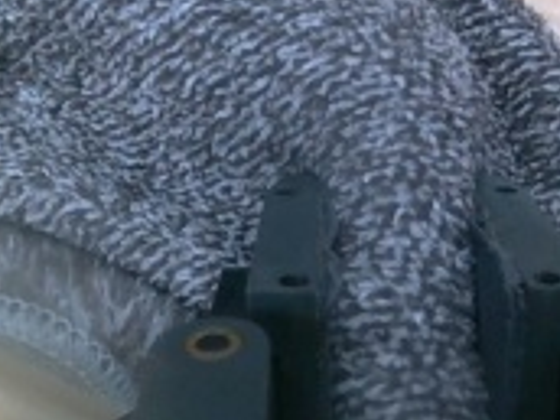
distance from the spot at <314, 196> to the cloth @ <193, 76> is roughly 2.6 centimetres
distance from the spot at <187, 66> to the spot at <346, 271> is roughly 3.7 centimetres
distance from the spot at <343, 369> to the spot at <473, 350> is roughly 1.6 centimetres
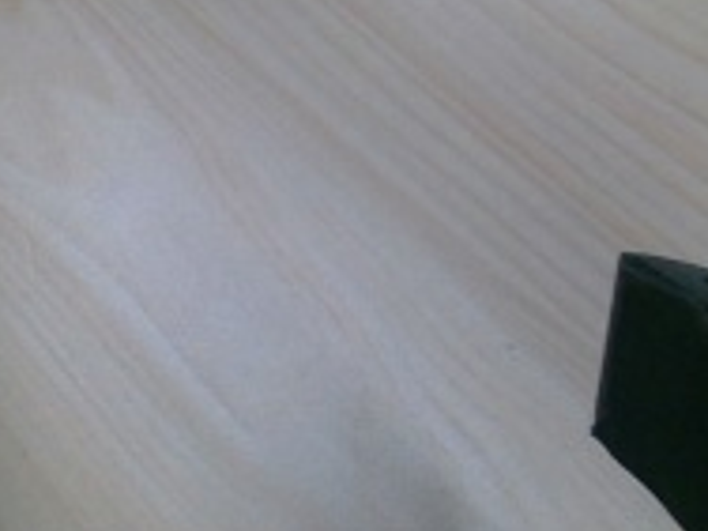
distance from the spot at <434, 103> to the spot at <265, 205> is roughly 4.7 centimetres
distance from the spot at <114, 453> to the spot at <555, 419> is roughly 8.3 centimetres
distance from the spot at <480, 28> to the spot at <295, 514> is roughly 12.4 centimetres
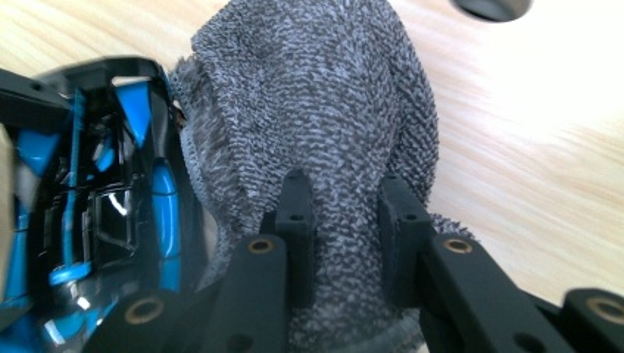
distance from the car @ <111, 214> to the grey fluffy cloth @ <317, 94> is roughly 8.1 centimetres
distance from the spot at <243, 111> to the spot at <37, 22> is roughly 18.6 centimetres
distance from the spot at <158, 153> to the spot at <277, 31> is roughly 6.4 centimetres
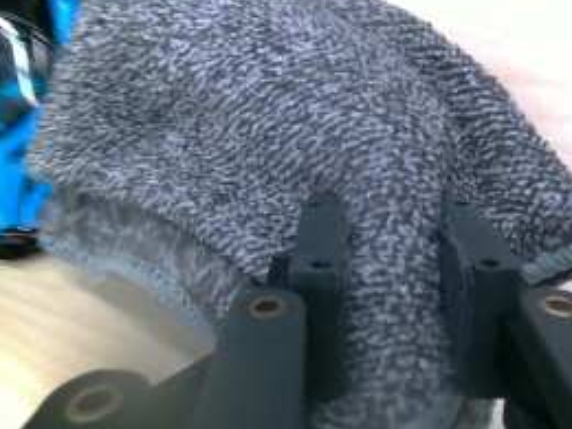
distance from the spot at <515, 344> to the grey cloth @ <317, 124> is roughly 5.4 centimetres
distance from the spot at <214, 34> to the spot at <260, 185> is roughly 3.6 centimetres
distance from the spot at <359, 108> to the spot at <485, 170> is roughly 2.9 centimetres
